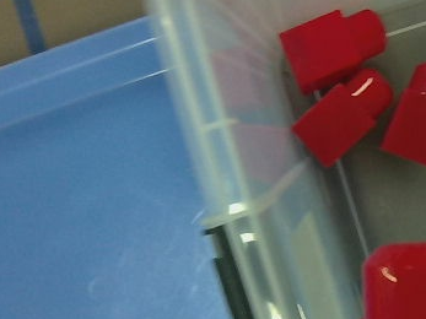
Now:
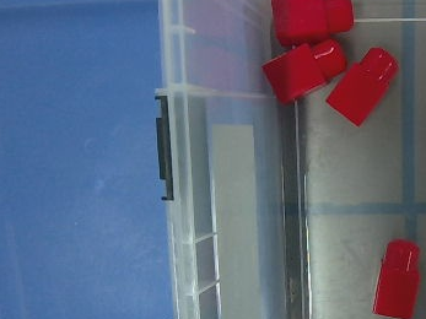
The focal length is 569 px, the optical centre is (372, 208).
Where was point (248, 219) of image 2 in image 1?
out of view
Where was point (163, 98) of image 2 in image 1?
[218, 230]
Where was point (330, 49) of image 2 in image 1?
[368, 81]
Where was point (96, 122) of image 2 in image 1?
[94, 256]
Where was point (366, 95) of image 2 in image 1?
out of view
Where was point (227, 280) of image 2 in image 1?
out of view
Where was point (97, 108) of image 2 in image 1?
[90, 239]
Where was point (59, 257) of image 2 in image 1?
out of view
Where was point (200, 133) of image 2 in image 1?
[283, 260]
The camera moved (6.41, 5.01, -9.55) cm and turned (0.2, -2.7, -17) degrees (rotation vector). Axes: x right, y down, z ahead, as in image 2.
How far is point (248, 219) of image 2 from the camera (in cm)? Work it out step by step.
In image 1: out of view, so can't triangulate
Estimated depth ≈ 37.3 cm
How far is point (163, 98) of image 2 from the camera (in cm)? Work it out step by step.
In image 1: (218, 230)
Lens distortion: small
Corrected for the turn = (218, 230) rotated by (-0.2, 2.7, 17) degrees = (246, 190)
Parallax in y = 190 − 98 = 92 px
Pixels from centre = 190 − 208 = -18 px
Depth = (focal length × move down − pixels from centre × move ahead) ÷ parallax = (569 × 5.01 − (-18) × (-9.55)) ÷ 92 = (2850.69 − 171.9) ÷ 92 = 2678.79 ÷ 92 = 29.1 cm
